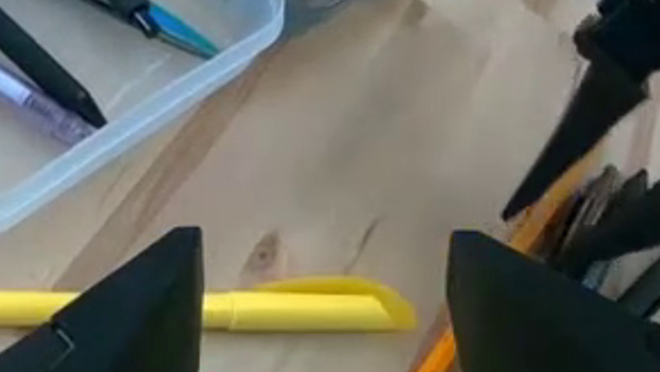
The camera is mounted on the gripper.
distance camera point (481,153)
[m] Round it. 0.31m
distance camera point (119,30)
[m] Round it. 0.25m
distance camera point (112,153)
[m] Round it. 0.20m
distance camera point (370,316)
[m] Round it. 0.24m
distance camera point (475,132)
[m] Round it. 0.31m
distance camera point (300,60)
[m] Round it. 0.29m
